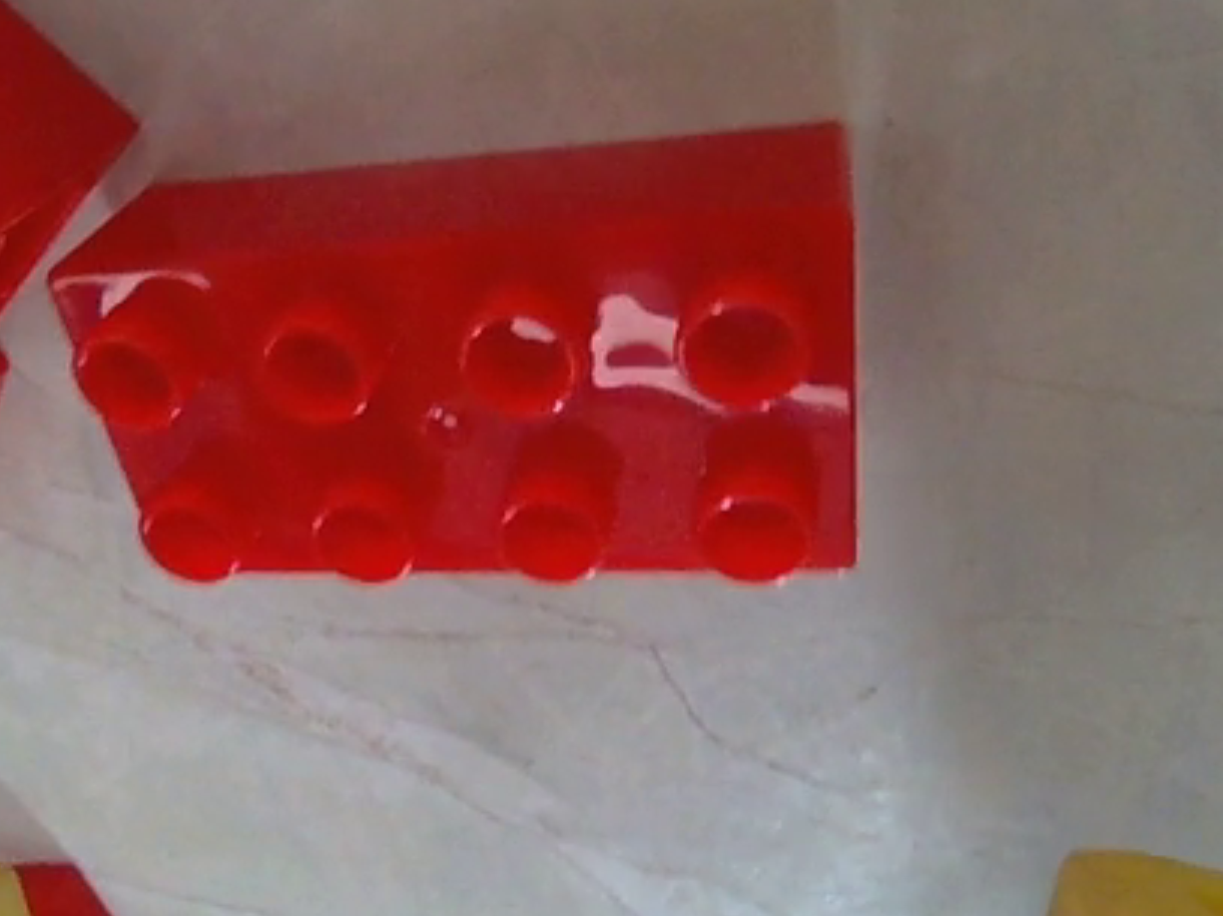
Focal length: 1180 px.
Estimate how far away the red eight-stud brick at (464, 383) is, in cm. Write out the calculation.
Real size ~ 5.9 cm
Edges: (104, 417), (852, 347)
Size in the image = sqrt((852 - 104)**2 + (417 - 347)**2) = 751 px
Distance = focal length * real size / size in the image = 1180 * 5.9 / 751 = 9.3 cm
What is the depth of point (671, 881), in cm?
15.3
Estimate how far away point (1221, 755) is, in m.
0.123
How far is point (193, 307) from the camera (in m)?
0.094
